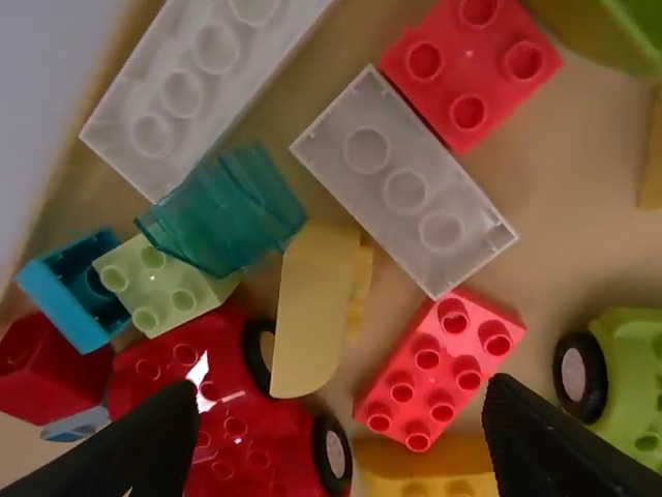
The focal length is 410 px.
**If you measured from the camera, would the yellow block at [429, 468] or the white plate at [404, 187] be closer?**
white plate

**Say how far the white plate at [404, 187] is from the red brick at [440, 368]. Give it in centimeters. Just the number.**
6.5

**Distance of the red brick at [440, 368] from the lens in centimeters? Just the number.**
13.9

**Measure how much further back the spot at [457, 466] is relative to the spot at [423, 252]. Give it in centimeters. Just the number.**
2.7

